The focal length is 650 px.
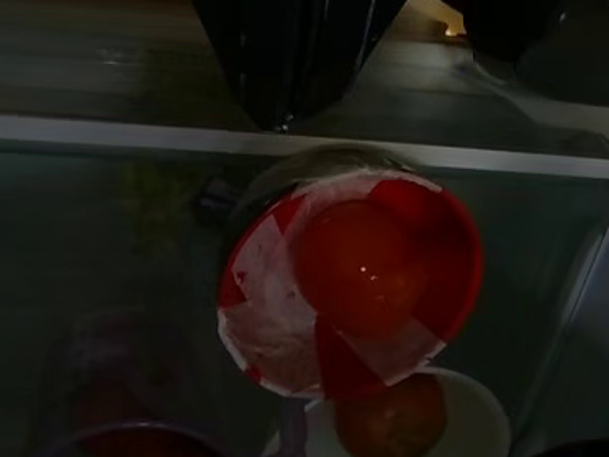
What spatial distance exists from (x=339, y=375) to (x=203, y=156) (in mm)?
136

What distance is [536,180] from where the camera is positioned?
1.311 ft

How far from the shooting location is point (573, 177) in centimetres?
40.5

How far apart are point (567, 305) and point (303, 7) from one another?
16.42 inches

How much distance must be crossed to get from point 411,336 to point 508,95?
0.784 feet

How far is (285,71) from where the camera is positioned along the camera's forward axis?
80mm

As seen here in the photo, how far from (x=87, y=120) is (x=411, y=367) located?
0.686ft

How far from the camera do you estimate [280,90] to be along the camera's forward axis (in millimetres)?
82

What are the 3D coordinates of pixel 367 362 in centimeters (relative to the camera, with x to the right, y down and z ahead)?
(3.2, 7.1, 35.1)

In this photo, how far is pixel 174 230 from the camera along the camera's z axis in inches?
14.05

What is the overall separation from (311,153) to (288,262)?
6.0 cm

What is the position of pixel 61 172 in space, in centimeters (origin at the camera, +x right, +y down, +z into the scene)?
(-12.9, -2.9, 32.8)

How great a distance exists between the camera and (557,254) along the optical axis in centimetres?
42.8

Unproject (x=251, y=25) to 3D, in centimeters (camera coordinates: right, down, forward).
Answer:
(-0.6, -2.4, 7.4)

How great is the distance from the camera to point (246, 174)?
0.350 meters

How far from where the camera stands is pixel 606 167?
0.407m

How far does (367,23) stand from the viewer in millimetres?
78
